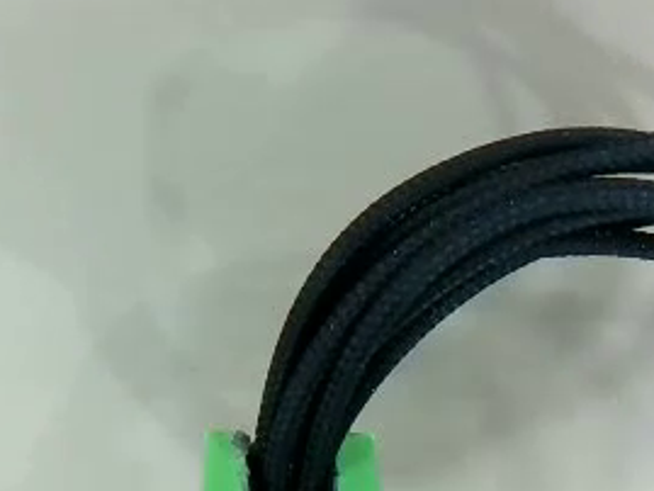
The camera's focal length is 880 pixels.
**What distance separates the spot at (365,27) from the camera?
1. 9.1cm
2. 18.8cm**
2

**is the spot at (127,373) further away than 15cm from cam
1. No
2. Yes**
2

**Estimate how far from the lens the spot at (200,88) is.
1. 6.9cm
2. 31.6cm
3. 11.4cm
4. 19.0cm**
4

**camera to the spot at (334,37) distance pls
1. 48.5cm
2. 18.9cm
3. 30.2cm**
2

